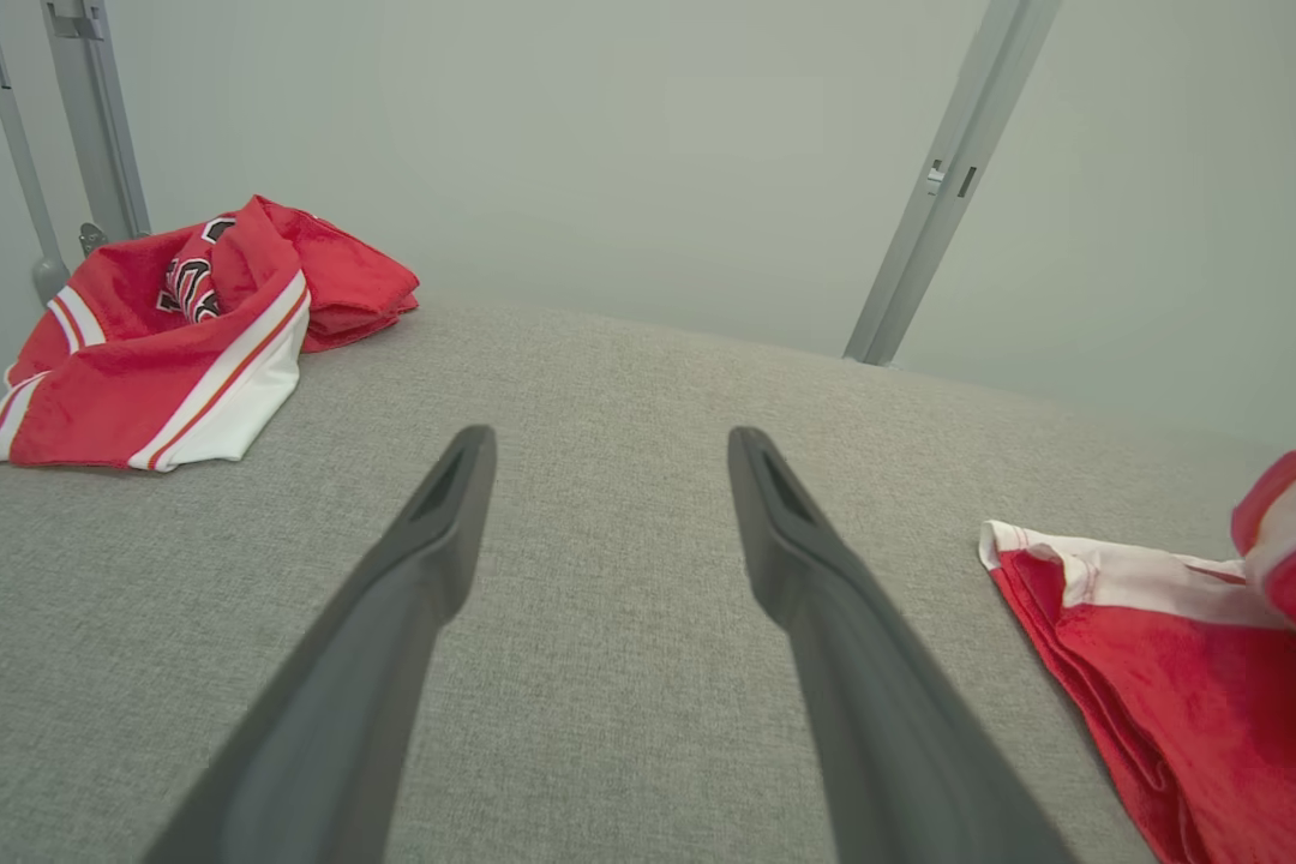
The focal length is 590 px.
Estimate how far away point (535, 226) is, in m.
0.739
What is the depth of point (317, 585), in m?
0.225
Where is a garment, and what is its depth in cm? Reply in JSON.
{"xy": [153, 376], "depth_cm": 29.2}
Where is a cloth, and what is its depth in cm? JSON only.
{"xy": [1219, 706], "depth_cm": 22.2}
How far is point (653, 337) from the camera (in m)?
0.455
